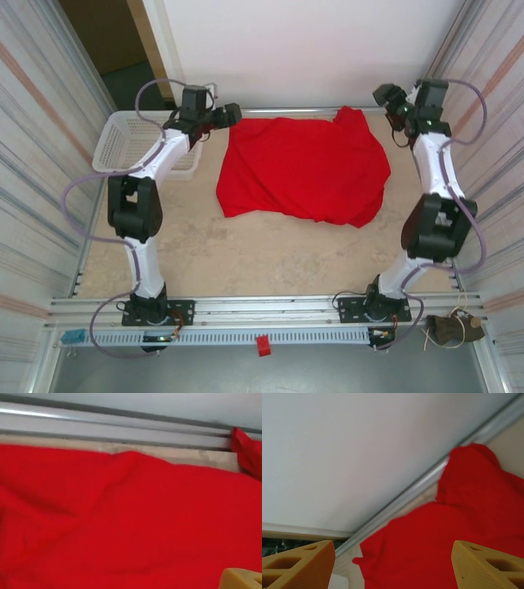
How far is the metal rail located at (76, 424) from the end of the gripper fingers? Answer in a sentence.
The distance from the fingertips to the metal rail located at (76, 424) is 31.1 cm.
